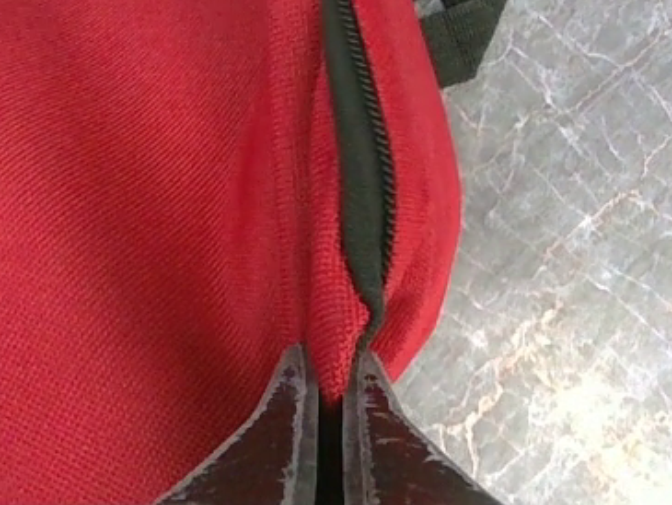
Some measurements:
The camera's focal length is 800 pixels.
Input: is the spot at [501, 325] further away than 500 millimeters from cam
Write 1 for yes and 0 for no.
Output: 0
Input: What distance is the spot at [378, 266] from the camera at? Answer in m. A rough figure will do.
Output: Roughly 0.13 meters.
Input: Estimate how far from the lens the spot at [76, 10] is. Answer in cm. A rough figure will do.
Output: Roughly 21 centimeters from the viewpoint.
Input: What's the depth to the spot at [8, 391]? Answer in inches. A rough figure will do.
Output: Its depth is about 7 inches.
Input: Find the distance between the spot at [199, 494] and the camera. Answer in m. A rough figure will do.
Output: It's roughly 0.08 meters from the lens.
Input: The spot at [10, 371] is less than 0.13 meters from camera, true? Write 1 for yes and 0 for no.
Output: 0
